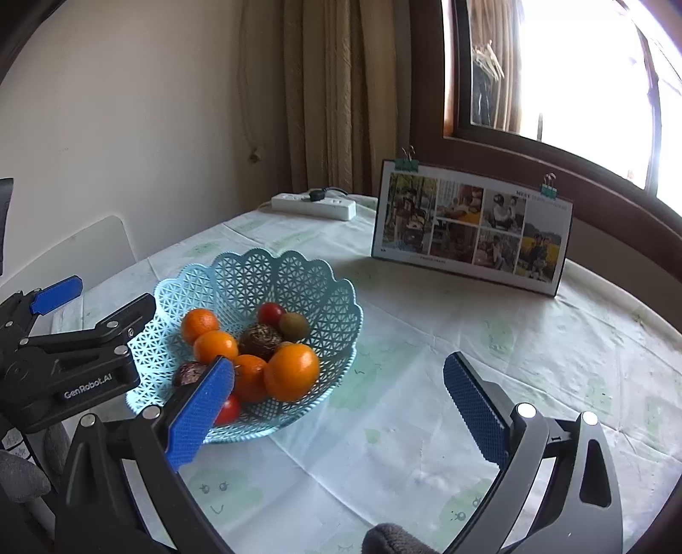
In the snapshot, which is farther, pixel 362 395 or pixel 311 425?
pixel 362 395

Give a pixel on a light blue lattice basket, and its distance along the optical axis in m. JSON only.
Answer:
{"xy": [255, 269], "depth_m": 0.284}

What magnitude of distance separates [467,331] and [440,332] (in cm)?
3.1

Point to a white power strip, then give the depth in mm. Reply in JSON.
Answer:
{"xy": [313, 204], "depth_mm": 511}

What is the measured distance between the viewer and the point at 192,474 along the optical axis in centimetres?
13.0

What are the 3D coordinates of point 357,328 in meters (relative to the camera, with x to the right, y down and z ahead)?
(0.014, 0.034, 0.189)

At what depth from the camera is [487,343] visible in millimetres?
237

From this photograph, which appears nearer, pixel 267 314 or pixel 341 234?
pixel 267 314

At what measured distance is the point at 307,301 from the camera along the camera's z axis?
261mm

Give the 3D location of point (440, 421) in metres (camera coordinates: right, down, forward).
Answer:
(0.079, 0.109, 0.173)

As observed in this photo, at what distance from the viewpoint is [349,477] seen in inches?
5.57

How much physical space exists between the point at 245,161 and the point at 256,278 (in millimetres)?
650

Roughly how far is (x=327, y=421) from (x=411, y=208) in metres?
0.284

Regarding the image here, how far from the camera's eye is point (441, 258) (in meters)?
0.344

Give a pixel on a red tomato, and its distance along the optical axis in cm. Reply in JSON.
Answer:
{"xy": [270, 313], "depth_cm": 24.3}

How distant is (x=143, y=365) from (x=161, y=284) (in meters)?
0.092

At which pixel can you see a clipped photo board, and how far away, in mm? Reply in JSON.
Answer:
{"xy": [470, 230], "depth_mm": 319}

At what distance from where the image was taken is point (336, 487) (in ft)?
0.443

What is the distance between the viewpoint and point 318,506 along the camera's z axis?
0.403 ft

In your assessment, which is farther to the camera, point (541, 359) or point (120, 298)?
point (120, 298)

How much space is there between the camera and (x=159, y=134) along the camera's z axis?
51.2cm
